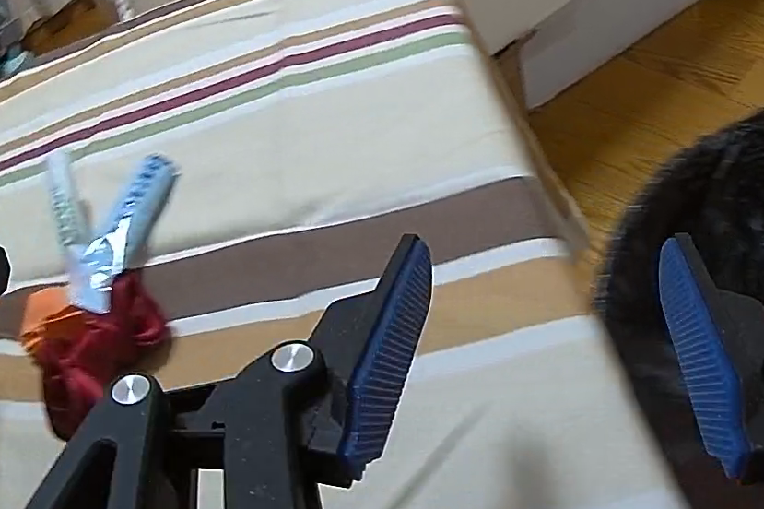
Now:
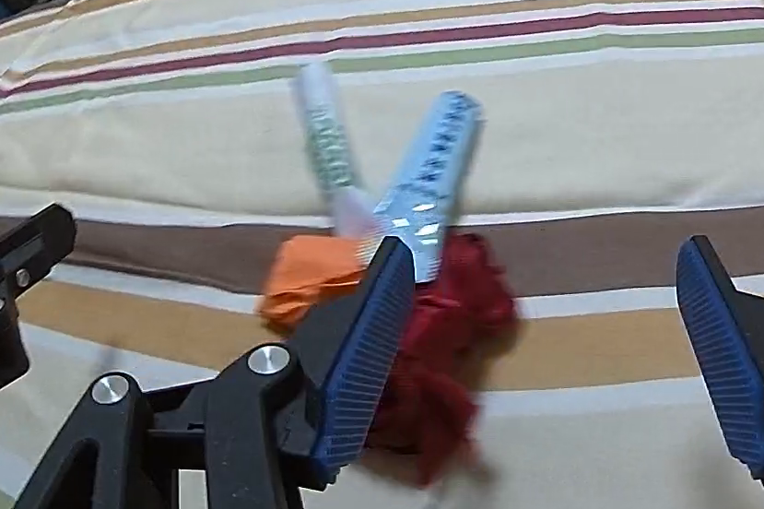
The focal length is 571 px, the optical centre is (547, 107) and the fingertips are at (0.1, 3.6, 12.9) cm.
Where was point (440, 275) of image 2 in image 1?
[111, 306]
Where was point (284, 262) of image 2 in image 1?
[29, 310]
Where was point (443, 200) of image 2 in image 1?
[125, 247]
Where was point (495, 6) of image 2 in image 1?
[212, 69]
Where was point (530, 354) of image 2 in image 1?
[177, 365]
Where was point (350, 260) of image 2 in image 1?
[64, 301]
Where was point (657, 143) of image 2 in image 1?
[301, 169]
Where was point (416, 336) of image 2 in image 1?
[80, 350]
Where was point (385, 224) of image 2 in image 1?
[83, 271]
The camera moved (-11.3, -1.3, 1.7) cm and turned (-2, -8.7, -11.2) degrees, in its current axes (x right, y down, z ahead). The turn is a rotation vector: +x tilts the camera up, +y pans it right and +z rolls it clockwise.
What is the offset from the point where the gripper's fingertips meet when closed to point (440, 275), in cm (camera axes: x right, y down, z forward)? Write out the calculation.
Match in image 1: (111, 306)
Lens distortion: too large to triangulate
Estimated depth ≈ 16.0 cm
Right of the camera ≈ -3.1 cm
Down from the camera ≈ 4.9 cm
Offset = (right, down, depth) - fingertips = (-3.1, 4.9, 16.0) - (0.1, 3.6, 12.9) = (-3.2, 1.3, 3.1) cm
If I closed now, would that point be between the fingertips? no
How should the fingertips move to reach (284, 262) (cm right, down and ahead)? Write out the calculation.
Match in image 1: (29, 310)
Lens distortion: too large to triangulate
Estimated depth ≈ 16.4 cm
Right of the camera ≈ -8.4 cm
Down from the camera ≈ 5.0 cm
Offset = (right, down, depth) - fingertips = (-8.4, 5.0, 16.4) - (0.1, 3.6, 12.9) = (-8.5, 1.4, 3.5) cm
If I closed now, would that point be between the fingertips? no
